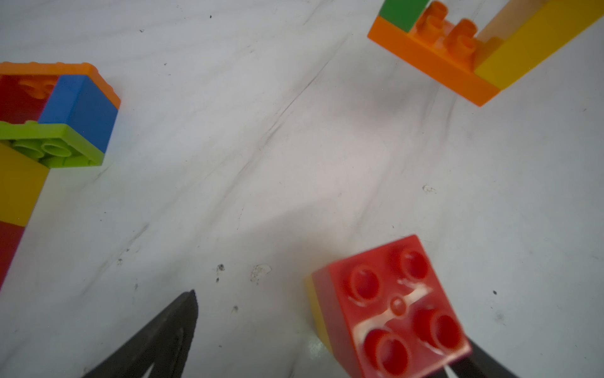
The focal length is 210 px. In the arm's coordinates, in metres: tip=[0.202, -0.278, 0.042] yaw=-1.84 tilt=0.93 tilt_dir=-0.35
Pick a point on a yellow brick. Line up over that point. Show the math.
Yellow brick: pixel (529, 46)
Where the gripper would land: (293, 302)
Offset right in the image ≈ 0.085 m
Offset up in the image ≈ 0.086 m
Image right, in the arm's axes = (cos(yaw), sin(yaw)) = (cos(-1.84), sin(-1.84)) = (-0.266, -0.964)
Image up, in the arm's axes = (-sin(yaw), cos(yaw)) = (0.964, -0.266)
Move = offset right * image right + offset up * image up = 0.085 * (-0.266, -0.964) + 0.086 * (0.964, -0.266) = (0.060, -0.105) m
Goal = tip + move = (0.202, -0.278) + (0.060, -0.105) = (0.262, -0.383) m
Length of the move = sqrt(0.060^2 + (-0.105)^2) = 0.121 m
Lined up before the move (within 0.02 m)? 0.121 >= 0.02, so no
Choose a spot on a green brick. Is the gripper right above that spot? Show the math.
Green brick: pixel (401, 12)
Where the gripper would land: (293, 302)
Offset right in the image ≈ 0.038 m
Offset up in the image ≈ 0.106 m
Image right, in the arm's axes = (cos(yaw), sin(yaw)) = (cos(-1.84), sin(-1.84)) = (-0.266, -0.964)
Image up, in the arm's axes = (-sin(yaw), cos(yaw)) = (0.964, -0.266)
Move = offset right * image right + offset up * image up = 0.038 * (-0.266, -0.964) + 0.106 * (0.964, -0.266) = (0.092, -0.065) m
Goal = tip + move = (0.202, -0.278) + (0.092, -0.065) = (0.294, -0.343) m
Length of the move = sqrt(0.092^2 + (-0.065)^2) = 0.113 m
Lined up (within 0.02 m)? 0.113 >= 0.02, so no
